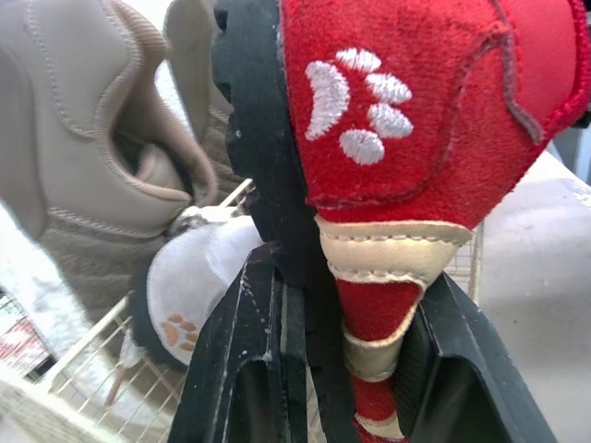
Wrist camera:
Give me the depth of the spot at (x=306, y=323). No need to be exact.
Answer: 7 cm.
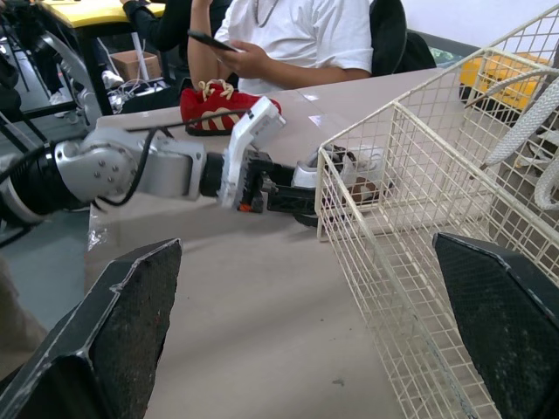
Give me the depth of the spot at (x=405, y=209). No need to be exact.
Answer: 38 cm.
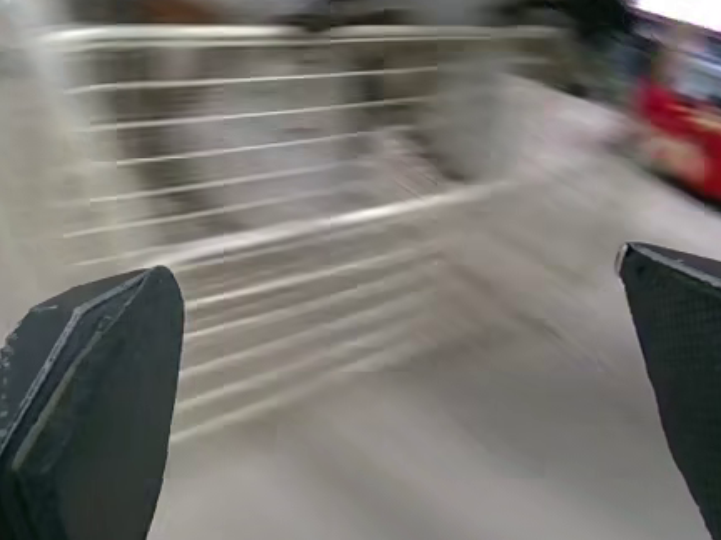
Give me the depth of the spot at (x=459, y=317). No need to be exact.
Answer: 33 cm.
